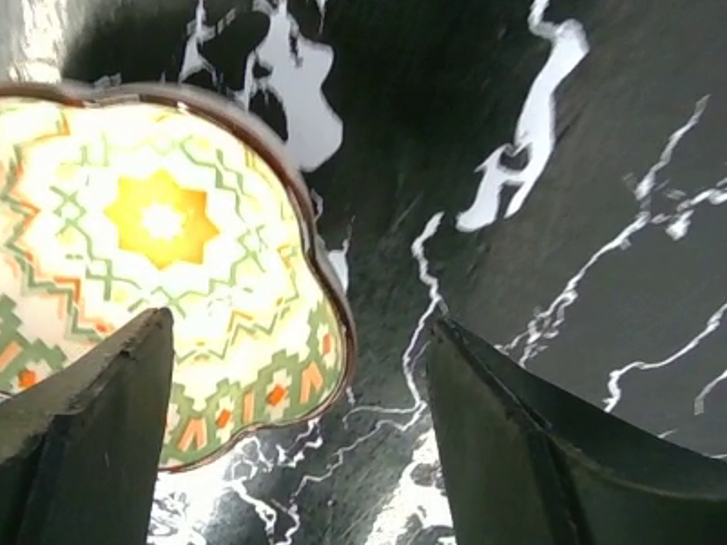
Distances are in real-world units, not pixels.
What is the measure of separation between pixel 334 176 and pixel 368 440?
0.295ft

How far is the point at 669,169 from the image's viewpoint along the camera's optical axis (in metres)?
0.163

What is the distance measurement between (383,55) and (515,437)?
93 millimetres

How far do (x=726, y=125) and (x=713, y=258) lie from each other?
3.4 cm

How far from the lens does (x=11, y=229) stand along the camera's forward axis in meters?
0.157

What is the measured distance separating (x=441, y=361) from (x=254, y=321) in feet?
0.201

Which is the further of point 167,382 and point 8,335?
point 8,335

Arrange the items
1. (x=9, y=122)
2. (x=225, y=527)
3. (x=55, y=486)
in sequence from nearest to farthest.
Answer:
(x=55, y=486), (x=9, y=122), (x=225, y=527)

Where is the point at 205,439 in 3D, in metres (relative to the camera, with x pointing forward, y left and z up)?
(0.173, 0.039, -0.041)

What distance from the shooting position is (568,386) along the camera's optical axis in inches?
7.93

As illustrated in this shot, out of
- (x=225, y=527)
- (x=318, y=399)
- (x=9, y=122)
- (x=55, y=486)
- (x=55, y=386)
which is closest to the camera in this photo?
(x=55, y=486)

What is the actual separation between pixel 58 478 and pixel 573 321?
0.462 ft

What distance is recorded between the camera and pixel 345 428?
218 mm

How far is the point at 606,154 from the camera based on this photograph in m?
0.162

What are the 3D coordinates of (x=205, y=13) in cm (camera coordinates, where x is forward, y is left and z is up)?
(14.9, 3.4, 5.6)

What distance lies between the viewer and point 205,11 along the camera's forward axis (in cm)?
14.9

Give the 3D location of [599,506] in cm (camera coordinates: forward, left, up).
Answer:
(6.5, -2.1, -2.1)

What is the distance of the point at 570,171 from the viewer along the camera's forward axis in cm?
16.5

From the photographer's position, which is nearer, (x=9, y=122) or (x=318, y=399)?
(x=9, y=122)

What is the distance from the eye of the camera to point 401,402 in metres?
0.210

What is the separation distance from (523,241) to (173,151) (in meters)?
0.086

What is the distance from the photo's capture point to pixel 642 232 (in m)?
0.173

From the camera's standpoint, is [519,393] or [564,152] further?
[564,152]
